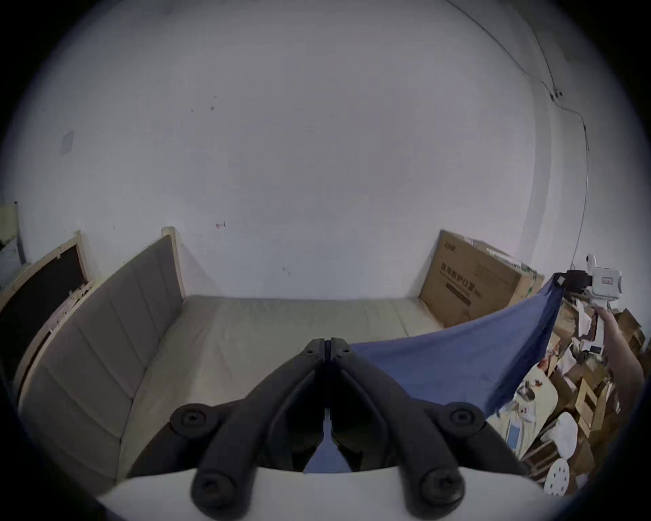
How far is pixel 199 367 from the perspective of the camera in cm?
53.4

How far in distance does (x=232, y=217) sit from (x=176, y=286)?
0.458 m

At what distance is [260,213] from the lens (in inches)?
32.49

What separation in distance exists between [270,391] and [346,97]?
3.298ft

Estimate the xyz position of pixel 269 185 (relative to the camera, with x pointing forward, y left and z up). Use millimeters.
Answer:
(783, 247, 335)

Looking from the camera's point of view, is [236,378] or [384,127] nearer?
[236,378]

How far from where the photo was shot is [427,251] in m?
1.117

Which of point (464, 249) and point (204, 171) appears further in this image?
point (464, 249)

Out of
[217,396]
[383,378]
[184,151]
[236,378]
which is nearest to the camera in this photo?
[383,378]

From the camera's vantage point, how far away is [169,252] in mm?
709

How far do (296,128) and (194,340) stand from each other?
3.268ft

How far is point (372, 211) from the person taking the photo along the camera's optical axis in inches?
36.81

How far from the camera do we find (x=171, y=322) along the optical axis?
2.244ft

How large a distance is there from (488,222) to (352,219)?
1.124 m

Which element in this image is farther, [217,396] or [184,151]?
[184,151]

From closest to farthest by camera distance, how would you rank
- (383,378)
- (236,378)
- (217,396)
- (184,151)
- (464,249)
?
(383,378)
(217,396)
(236,378)
(184,151)
(464,249)

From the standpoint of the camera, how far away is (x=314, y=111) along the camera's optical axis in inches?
26.58

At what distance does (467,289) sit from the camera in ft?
2.846

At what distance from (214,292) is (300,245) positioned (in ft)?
1.771

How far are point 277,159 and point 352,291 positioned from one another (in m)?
0.805

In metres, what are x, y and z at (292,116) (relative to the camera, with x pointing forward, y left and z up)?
(0.670, 0.143, 0.622)

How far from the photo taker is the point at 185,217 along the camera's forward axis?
74.4 centimetres

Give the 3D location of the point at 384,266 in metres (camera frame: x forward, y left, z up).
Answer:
(1.089, -0.340, -0.031)
